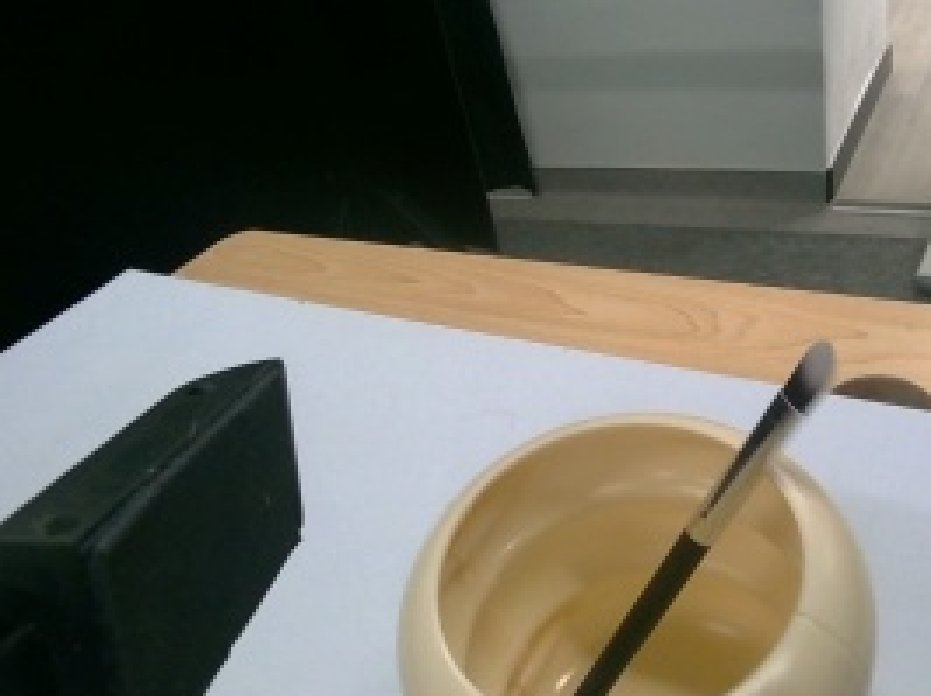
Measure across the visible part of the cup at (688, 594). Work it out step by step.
True span ≈ 9.7 cm
Opposite edges: (404, 594), (869, 594)
Span in pixels = 869 − 404 = 465 px
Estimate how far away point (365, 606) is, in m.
0.286
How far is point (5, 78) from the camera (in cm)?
107.5
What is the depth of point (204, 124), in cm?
133.8
